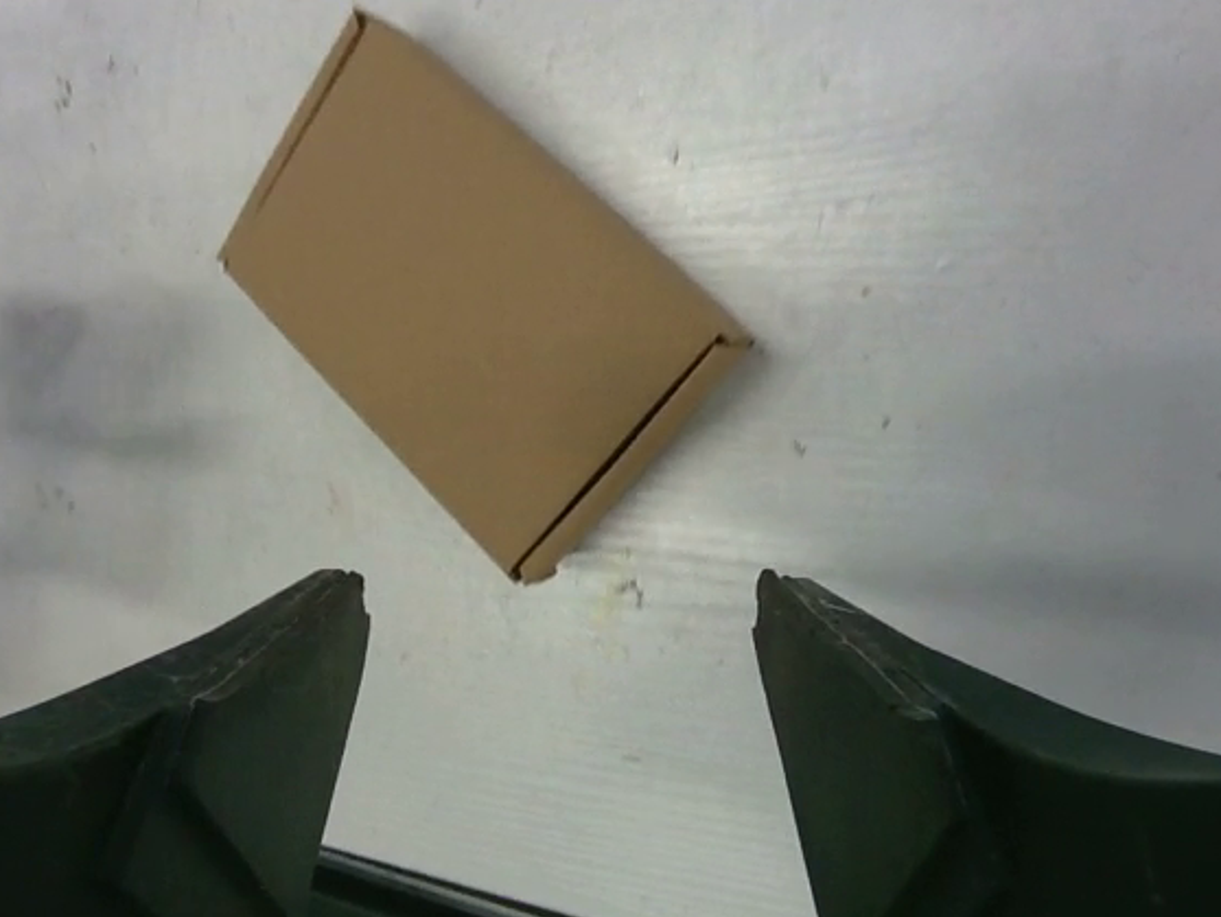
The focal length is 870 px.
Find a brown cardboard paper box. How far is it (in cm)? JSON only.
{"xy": [519, 346], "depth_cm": 21.0}
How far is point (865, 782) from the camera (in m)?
0.097
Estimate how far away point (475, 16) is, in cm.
23.4
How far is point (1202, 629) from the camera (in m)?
0.183
